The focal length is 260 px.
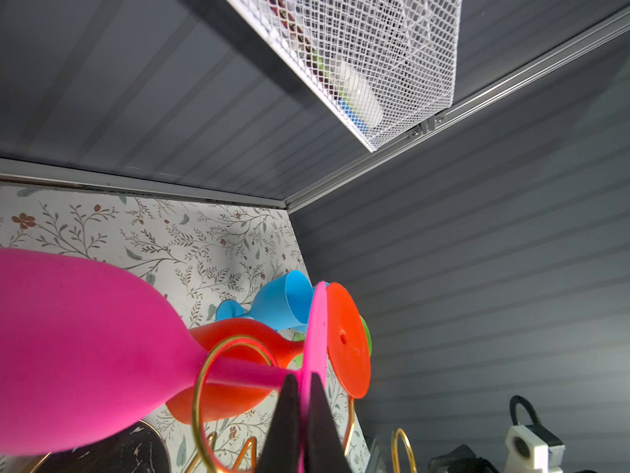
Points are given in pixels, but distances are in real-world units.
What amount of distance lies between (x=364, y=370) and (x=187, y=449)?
0.31m

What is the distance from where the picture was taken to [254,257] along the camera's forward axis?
618 mm

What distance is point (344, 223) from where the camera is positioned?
0.83m

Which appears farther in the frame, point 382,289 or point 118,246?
point 382,289

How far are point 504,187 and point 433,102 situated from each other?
1.583ft

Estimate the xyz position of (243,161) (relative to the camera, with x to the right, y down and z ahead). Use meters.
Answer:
(-0.148, -0.144, 0.538)

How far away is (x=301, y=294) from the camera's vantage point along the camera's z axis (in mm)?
466

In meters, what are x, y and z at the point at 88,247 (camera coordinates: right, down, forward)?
(-0.300, 0.013, 0.333)

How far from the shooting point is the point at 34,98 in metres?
0.26

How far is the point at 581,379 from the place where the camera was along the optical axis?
1.997 ft

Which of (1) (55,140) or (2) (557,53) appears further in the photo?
(2) (557,53)

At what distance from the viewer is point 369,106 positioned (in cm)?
31.2

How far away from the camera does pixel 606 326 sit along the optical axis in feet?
1.94

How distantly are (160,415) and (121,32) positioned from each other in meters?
0.41

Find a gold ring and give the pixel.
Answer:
(204, 367)

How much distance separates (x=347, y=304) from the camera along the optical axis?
22.8cm

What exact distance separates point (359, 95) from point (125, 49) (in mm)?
242

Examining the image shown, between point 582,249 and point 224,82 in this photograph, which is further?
point 582,249
